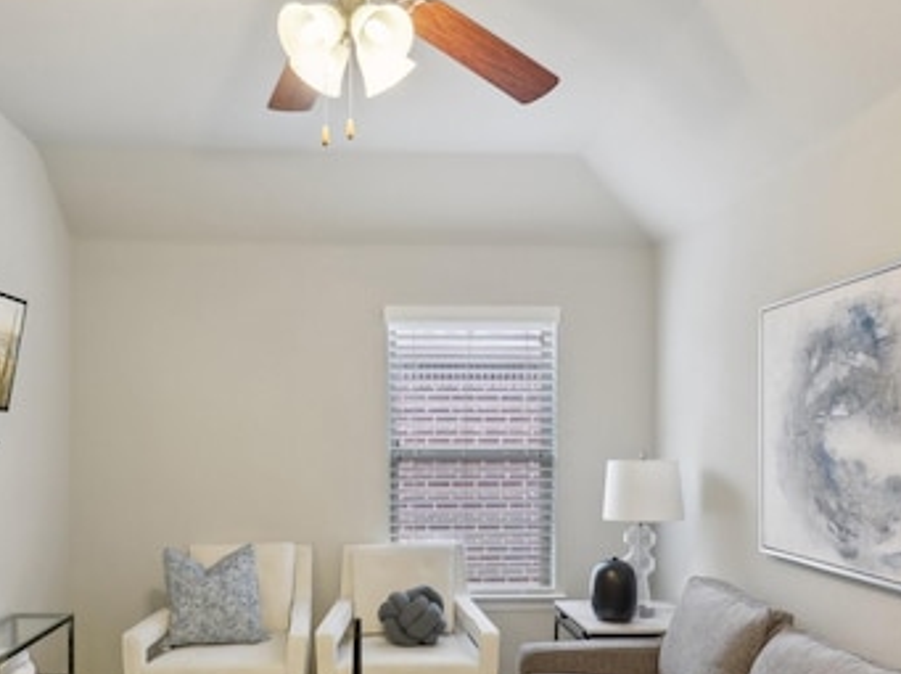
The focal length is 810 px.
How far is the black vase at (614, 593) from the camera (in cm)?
370.5
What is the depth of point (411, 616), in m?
3.850
